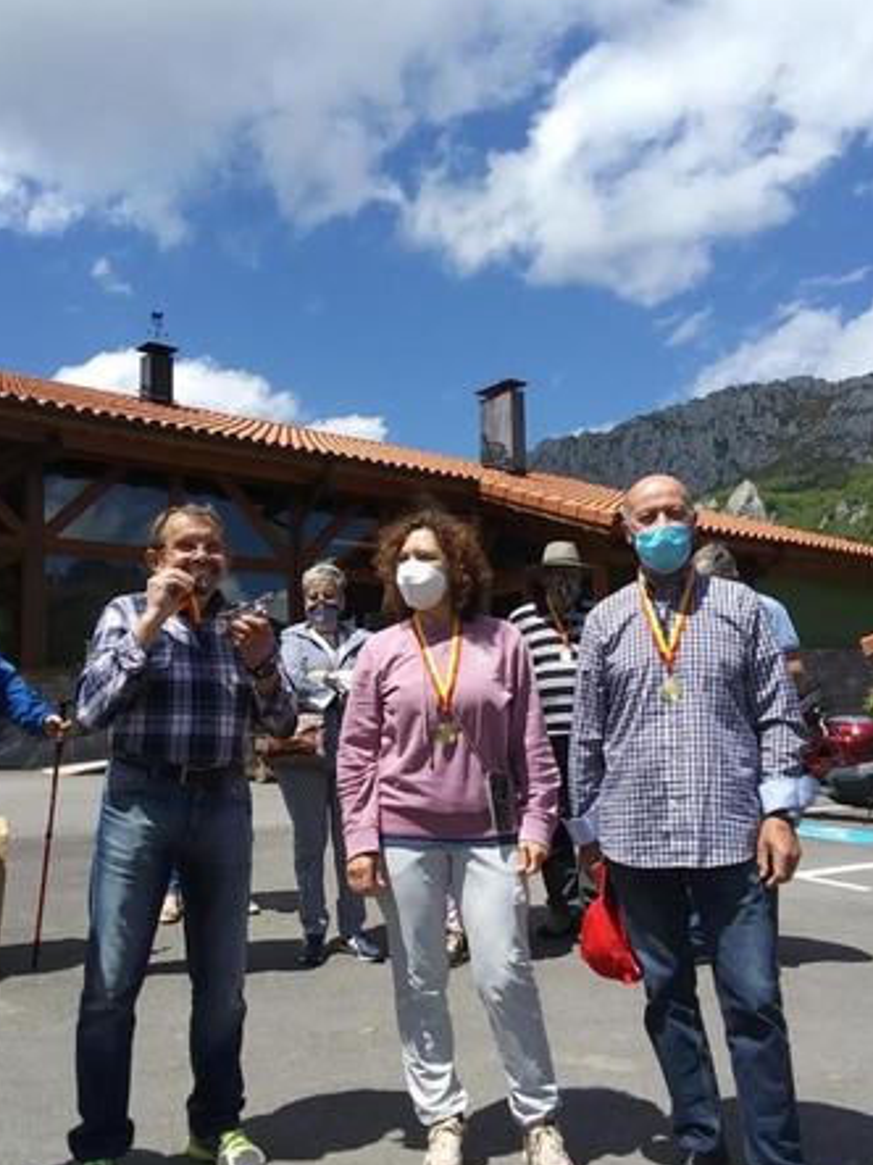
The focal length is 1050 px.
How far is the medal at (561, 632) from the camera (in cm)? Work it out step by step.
Edge pixels: (553, 597), (571, 659)
Physical size ≈ 28.6 cm
Apparent size = √((571 − 553)² + (659 − 597)²) = 65 px
Depth = focal length × physical size ÷ apparent size = 1050 × 28.6 ÷ 65 = 462.0 cm
